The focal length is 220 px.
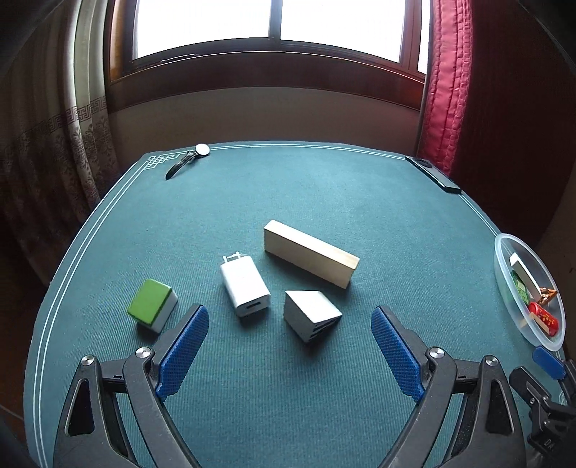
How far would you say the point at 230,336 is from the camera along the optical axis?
15.6cm

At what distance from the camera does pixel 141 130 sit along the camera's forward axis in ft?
1.697

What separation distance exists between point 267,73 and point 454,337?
2.250ft

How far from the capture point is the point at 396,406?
0.385 feet

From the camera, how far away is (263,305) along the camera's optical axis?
0.171 m

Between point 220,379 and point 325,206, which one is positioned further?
point 325,206

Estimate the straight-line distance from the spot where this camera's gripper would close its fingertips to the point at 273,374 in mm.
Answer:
59

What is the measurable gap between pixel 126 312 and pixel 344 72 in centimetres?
72.5

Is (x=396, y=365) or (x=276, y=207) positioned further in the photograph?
(x=276, y=207)

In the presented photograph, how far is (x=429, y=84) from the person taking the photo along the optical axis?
425 mm

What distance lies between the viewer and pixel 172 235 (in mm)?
231

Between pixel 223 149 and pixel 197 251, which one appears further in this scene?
pixel 223 149

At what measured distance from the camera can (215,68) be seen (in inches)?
17.69

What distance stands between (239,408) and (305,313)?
0.268 feet

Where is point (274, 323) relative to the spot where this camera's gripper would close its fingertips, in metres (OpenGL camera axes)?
(-0.011, -0.028, -0.036)

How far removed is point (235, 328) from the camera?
161 mm

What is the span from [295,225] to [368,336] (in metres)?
0.145

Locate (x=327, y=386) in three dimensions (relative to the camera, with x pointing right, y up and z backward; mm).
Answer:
(28, -101, -132)

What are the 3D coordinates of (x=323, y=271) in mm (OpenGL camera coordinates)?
(32, -24, -194)

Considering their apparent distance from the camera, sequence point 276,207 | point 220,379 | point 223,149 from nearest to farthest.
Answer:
point 220,379
point 276,207
point 223,149

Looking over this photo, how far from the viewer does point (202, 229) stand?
0.239 meters

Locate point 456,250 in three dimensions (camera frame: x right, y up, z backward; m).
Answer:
(0.237, -0.009, -0.246)

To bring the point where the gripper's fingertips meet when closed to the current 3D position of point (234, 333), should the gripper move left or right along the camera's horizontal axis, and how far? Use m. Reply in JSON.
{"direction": "left", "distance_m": 0.041}

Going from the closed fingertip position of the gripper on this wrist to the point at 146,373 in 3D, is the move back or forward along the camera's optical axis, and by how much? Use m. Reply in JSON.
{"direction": "back", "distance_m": 0.074}

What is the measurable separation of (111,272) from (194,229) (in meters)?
0.113

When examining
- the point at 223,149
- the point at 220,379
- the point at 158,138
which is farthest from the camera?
the point at 158,138

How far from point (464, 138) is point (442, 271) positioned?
436 millimetres
